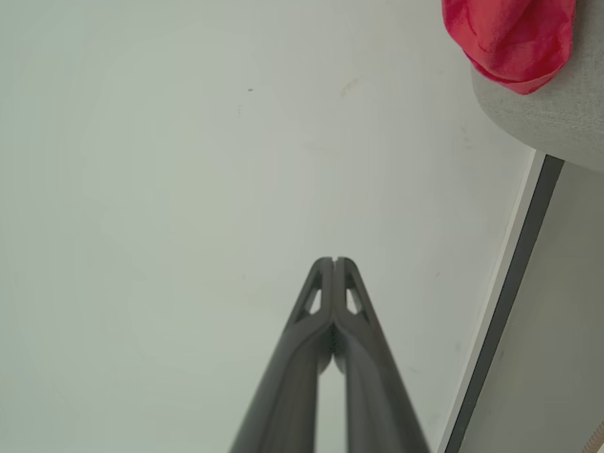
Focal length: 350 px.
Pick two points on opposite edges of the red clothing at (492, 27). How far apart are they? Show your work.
Physical size ≈ 8.0 cm
Edge pixels: (446, 27), (572, 27)
Size in pixels = 572 − 446 = 126 px
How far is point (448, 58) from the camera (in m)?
0.583
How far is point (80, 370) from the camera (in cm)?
78.6
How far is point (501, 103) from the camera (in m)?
0.316
